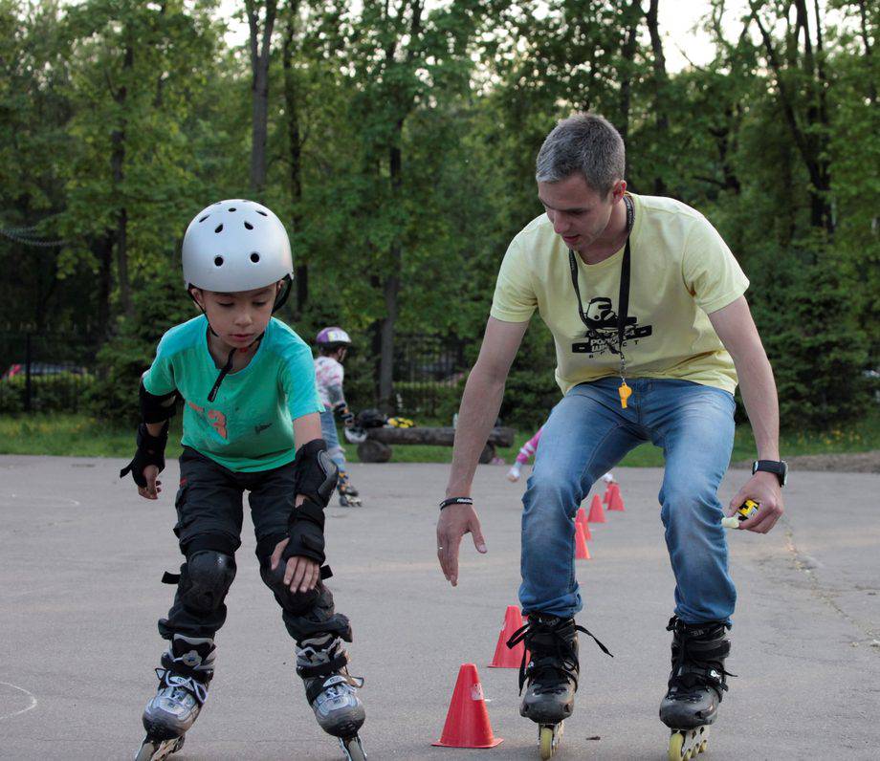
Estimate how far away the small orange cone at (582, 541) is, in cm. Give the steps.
Edge pixels: (579, 522), (580, 560)
Actual span ≈ 25.7 cm
Apparent span = √((580 − 579)² + (560 − 522)²) = 38 px
Focal length ≈ 1210 px
Depth = focal length × actual span / apparent span = 1210 × 25.7 / 38 = 818.3 cm
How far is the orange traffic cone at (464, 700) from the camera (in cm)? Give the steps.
Edge pixels: (466, 663), (466, 749)
Actual span ≈ 27.6 cm
Apparent span = 749 − 663 = 86 px
Depth = focal length × actual span / apparent span = 1210 × 27.6 / 86 = 388.3 cm
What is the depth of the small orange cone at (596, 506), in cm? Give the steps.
Edge pixels: (596, 493), (596, 523)
Actual span ≈ 25.7 cm
Apparent span = 523 − 493 = 30 px
Depth = focal length × actual span / apparent span = 1210 × 25.7 / 30 = 1036.6 cm
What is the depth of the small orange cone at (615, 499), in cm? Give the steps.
Edge pixels: (616, 483), (615, 511)
Actual span ≈ 26.1 cm
Apparent span = √((616 − 615)² + (511 − 483)²) = 28 px
Depth = focal length × actual span / apparent span = 1210 × 26.1 / 28 = 1127.9 cm
